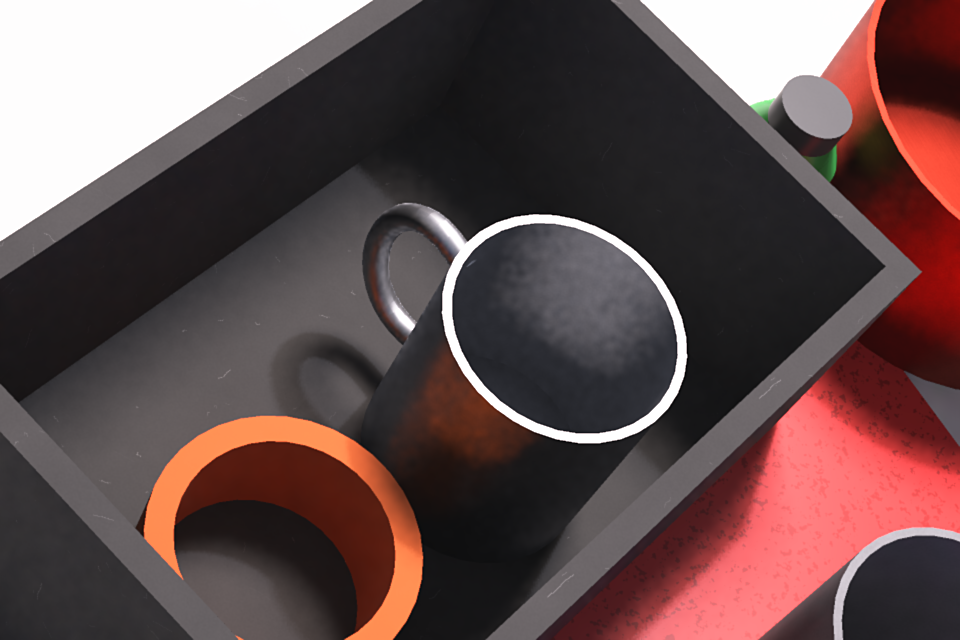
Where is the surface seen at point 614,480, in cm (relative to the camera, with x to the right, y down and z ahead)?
(5.2, 6.2, 82.9)

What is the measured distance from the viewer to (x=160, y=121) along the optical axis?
2.782 feet

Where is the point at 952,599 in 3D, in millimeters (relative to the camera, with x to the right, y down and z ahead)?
(167, 99, 762)

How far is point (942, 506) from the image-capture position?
2.877ft

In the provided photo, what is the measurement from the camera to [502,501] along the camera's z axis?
74.9 cm

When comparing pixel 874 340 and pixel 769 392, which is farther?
pixel 874 340

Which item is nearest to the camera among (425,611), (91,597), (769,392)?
(91,597)

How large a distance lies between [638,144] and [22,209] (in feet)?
0.77

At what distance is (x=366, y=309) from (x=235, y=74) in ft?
0.38

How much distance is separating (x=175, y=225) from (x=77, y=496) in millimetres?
146

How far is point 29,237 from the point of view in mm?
664

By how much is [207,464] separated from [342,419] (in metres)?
0.09

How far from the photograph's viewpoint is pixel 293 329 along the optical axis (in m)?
0.82

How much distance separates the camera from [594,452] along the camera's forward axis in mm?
720

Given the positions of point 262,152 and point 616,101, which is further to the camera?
point 616,101

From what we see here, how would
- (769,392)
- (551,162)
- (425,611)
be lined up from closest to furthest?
(769,392) < (425,611) < (551,162)

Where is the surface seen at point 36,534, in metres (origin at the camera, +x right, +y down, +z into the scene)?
(-0.134, 0.065, 0.652)

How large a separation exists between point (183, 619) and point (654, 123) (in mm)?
292

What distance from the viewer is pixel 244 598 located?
0.76 metres

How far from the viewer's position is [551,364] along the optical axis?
0.82 meters

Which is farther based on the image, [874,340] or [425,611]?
[874,340]

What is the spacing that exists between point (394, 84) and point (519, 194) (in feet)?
0.29

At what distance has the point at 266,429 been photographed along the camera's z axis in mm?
736
